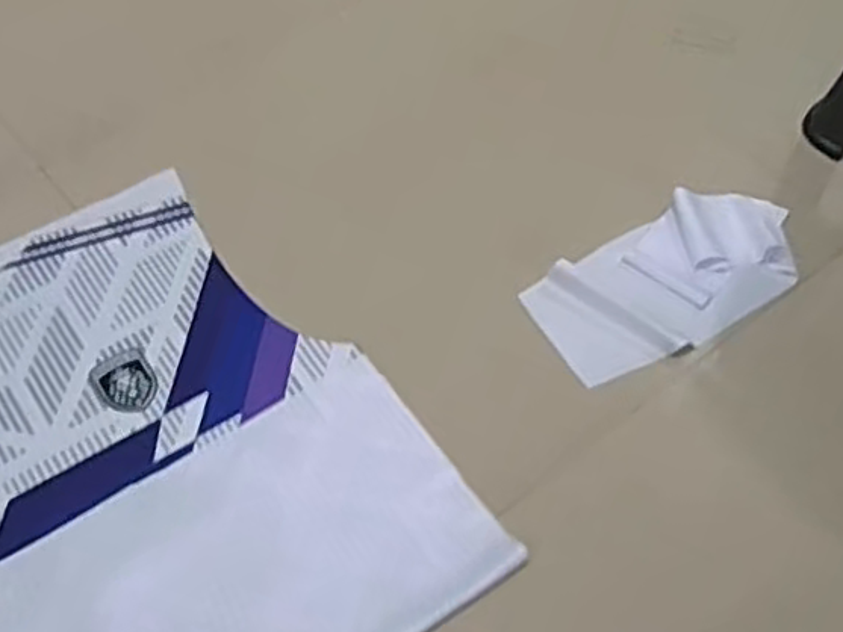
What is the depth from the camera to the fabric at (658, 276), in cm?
92.5
